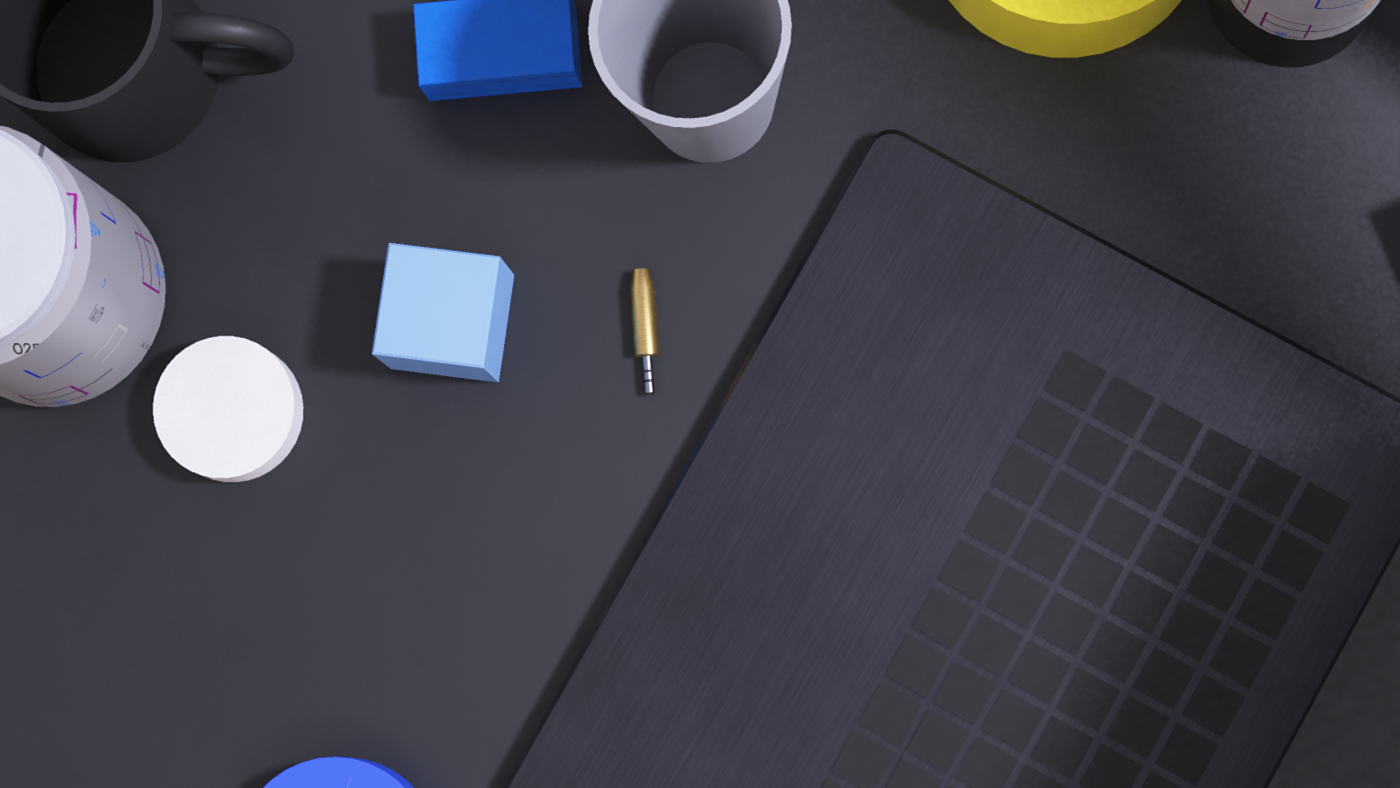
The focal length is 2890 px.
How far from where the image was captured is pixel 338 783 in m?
1.00

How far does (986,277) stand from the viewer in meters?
1.02

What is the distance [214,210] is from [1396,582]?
43.8cm

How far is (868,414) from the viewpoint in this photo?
1.01m

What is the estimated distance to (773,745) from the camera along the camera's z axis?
1.00 m

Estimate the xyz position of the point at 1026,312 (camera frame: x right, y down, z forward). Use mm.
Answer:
(115, -29, 1015)

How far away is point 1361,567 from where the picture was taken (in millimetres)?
995

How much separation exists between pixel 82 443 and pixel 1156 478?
0.38 metres

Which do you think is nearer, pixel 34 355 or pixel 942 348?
pixel 34 355

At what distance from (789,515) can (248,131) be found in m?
0.24

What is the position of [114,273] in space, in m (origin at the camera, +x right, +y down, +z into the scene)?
(-0.198, -0.041, 0.976)

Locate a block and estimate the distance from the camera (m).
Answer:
(443,312), 1.001 m

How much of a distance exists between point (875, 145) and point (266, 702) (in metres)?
0.29

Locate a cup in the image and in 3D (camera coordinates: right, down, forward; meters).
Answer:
(694, 68), at (-0.002, -0.117, 1.042)

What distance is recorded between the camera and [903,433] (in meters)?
1.01

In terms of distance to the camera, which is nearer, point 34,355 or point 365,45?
point 34,355

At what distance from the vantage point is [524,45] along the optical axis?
3.365ft

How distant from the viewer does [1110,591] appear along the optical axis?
1.00 m
